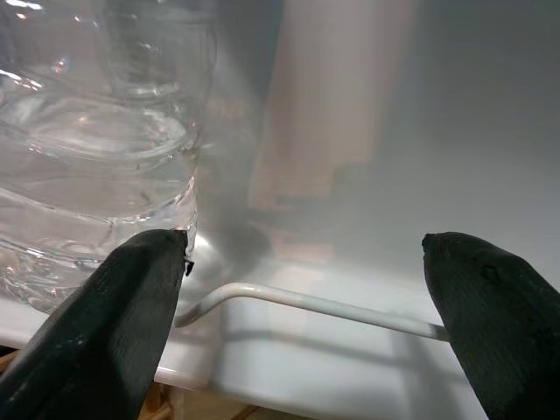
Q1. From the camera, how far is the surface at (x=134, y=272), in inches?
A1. 2.7 in

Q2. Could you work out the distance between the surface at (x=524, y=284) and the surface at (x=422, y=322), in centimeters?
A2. 4.7 cm

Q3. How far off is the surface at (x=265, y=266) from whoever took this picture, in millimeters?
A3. 182 mm

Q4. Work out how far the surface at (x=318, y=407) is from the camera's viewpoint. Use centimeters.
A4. 12.3 cm

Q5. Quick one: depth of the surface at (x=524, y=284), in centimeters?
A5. 6.7 cm

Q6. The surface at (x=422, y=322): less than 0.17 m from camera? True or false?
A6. true

